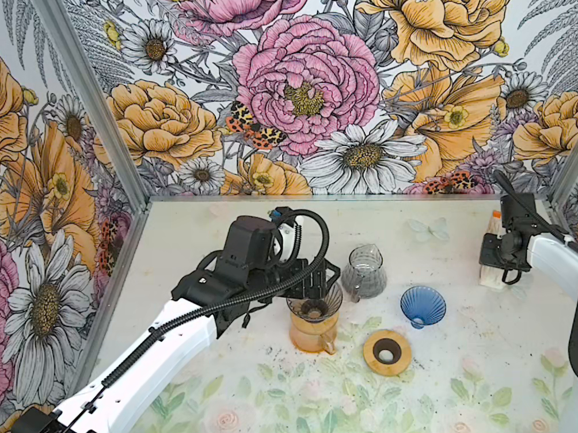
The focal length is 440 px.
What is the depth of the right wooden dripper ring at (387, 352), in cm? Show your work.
True size ~ 10.8 cm
Endpoints: (370, 369), (404, 334)
Size in the image = sqrt((404 - 370)**2 + (369 - 334)**2) = 49 px
Distance from the camera = focal length * true size / size in the image = 440 * 10.8 / 49 = 97.0 cm
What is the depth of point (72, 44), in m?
0.91
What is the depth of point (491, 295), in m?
1.04
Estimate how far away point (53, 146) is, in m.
0.89
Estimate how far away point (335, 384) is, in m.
0.90
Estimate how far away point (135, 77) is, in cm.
99.7
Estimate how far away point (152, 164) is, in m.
1.19
